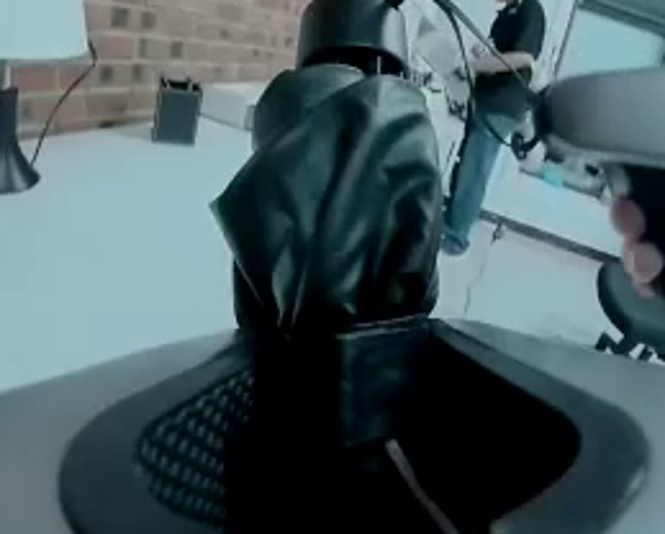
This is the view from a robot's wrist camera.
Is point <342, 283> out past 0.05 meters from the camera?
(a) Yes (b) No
(a)
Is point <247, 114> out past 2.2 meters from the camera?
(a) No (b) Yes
(a)
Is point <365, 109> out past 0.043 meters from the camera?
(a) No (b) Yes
(b)
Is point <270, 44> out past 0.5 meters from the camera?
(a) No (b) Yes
(b)
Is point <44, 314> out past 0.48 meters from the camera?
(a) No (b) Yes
(a)
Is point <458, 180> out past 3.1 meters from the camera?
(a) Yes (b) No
(b)
